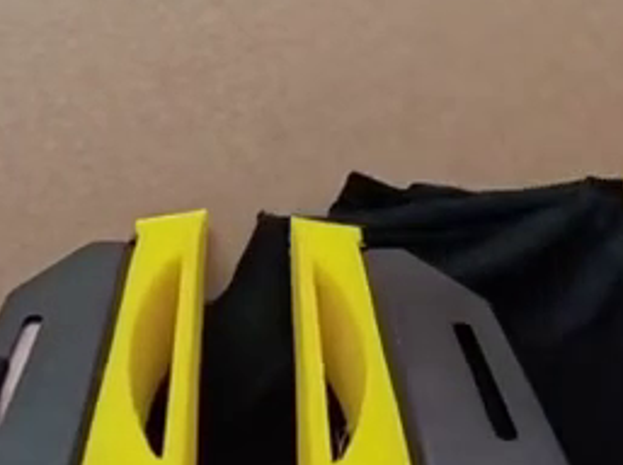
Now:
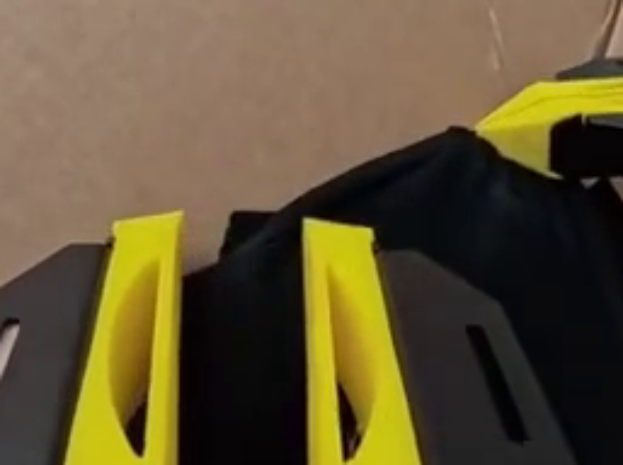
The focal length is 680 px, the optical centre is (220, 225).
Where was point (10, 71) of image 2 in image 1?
[194, 7]
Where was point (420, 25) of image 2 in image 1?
[571, 95]
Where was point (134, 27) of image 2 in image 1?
[310, 10]
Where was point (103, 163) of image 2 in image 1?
[252, 101]
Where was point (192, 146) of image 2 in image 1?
[335, 116]
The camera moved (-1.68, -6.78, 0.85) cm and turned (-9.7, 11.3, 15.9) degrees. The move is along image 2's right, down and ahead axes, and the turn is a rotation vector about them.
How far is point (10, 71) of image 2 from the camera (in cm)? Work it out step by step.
Match in image 1: (194, 7)
Lens distortion: too large to triangulate
Estimated depth ≈ 25.2 cm
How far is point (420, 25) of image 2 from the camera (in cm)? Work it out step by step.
Match in image 1: (571, 95)
Lens distortion: too large to triangulate
Estimated depth ≈ 35.7 cm
